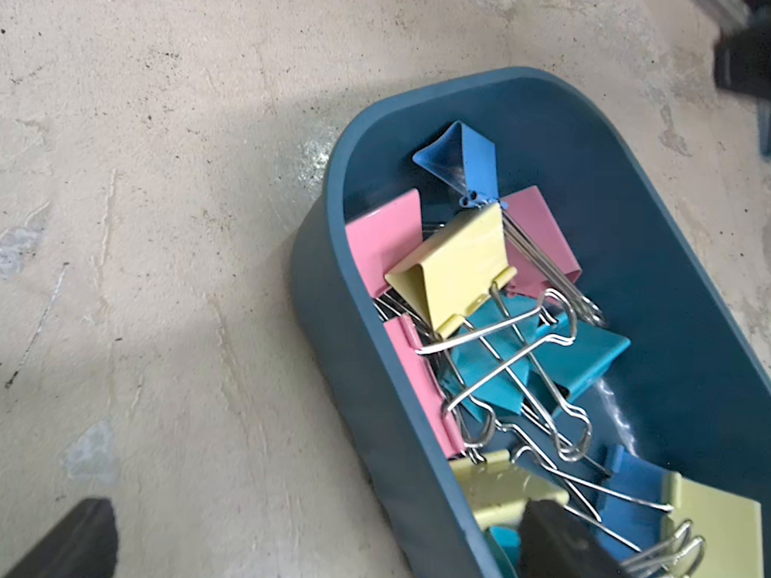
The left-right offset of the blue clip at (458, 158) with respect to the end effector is 52mm right.
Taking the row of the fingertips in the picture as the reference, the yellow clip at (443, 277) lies above it.
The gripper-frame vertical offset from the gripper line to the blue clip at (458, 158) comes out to 17mm up.
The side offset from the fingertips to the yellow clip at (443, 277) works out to 44mm right.
